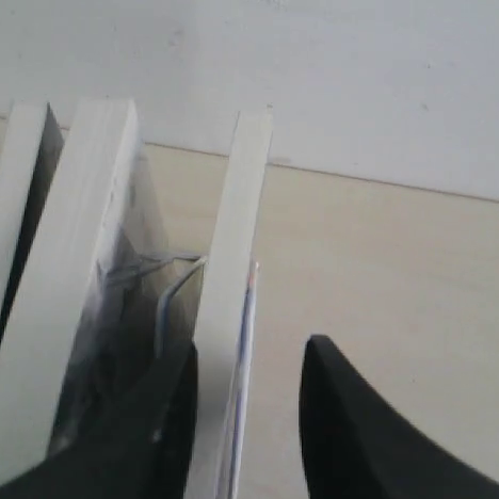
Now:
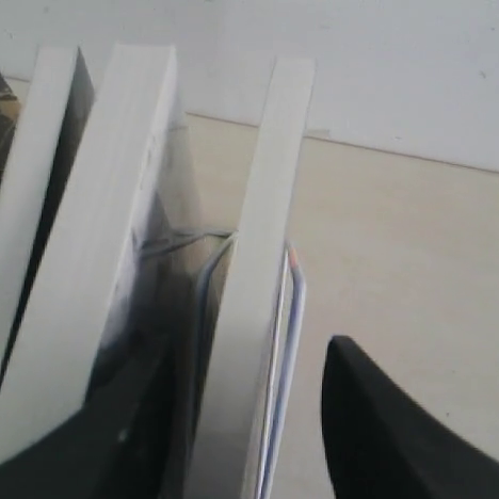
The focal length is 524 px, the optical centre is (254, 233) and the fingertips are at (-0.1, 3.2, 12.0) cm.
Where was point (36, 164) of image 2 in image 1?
[11, 206]
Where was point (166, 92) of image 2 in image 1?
[124, 140]
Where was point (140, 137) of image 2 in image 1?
[103, 181]
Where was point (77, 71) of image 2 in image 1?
[46, 124]
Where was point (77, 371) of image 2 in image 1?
[49, 389]
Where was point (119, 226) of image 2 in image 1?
[85, 259]
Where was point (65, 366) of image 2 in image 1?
[38, 385]
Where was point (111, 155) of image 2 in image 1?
[76, 198]
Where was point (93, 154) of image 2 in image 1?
[61, 197]
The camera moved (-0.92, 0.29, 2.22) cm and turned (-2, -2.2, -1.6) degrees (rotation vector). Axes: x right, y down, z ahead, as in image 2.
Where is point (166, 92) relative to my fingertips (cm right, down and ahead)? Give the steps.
In image 1: (124, 140)
Lens distortion: small
Without the rotation = (124, 140) rotated by (2, 2.2, 1.6) degrees = (147, 119)
Disparity in y = 119 - 92 = 27 px
Pixels from centre = 119 - 233 = -114 px
Depth = (focal length * move down - pixels from centre * move ahead) / disparity = (524 * 0.29 - (-114) * 2.22) / 27 = (151.96 - (-253.08)) / 27 = 405.04 / 27 = 15.0 cm
Right of the camera = (x - centre x) * depth / focal length = (166 - 254) * 15.0 / 524 = -2.5 cm
Down from the camera = (y - centre y) * depth / focal length = (92 - 233) * 15.0 / 524 = -4.0 cm
Offset = (right, down, depth) - fingertips = (-2.5, -4.0, 15.0) - (-0.1, 3.2, 12.0) = (-2.4, -7.2, 3.0) cm
Between the fingers? no
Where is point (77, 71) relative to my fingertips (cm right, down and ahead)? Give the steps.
In image 1: (46, 124)
Lens distortion: small
Without the rotation = (46, 124) rotated by (2, 2.2, 1.6) degrees = (71, 101)
Disparity in y = 101 - 71 = 30 px
Pixels from centre = 101 - 233 = -132 px
Depth = (focal length * move down - pixels from centre * move ahead) / disparity = (524 * 0.29 - (-132) * 2.22) / 30 = (151.96 - (-293.04)) / 30 = 445 / 30 = 14.8 cm
Right of the camera = (x - centre x) * depth / focal length = (77 - 254) * 14.8 / 524 = -5.0 cm
Down from the camera = (y - centre y) * depth / focal length = (71 - 233) * 14.8 / 524 = -4.6 cm
Offset = (right, down, depth) - fingertips = (-5.0, -4.6, 14.8) - (-0.1, 3.2, 12.0) = (-4.9, -7.8, 2.8) cm
Between the fingers? no
